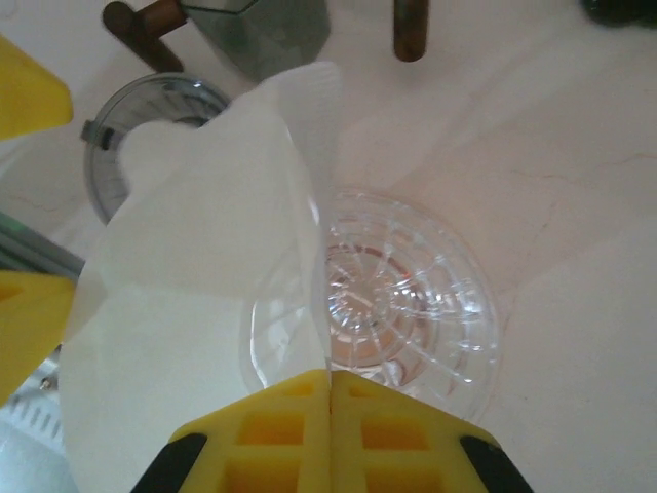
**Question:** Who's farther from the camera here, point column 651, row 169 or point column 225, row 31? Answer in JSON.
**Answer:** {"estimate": "point column 651, row 169"}

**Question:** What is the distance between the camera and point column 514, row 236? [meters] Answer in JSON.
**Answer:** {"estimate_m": 0.287}

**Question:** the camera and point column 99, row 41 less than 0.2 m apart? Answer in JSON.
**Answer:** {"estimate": false}

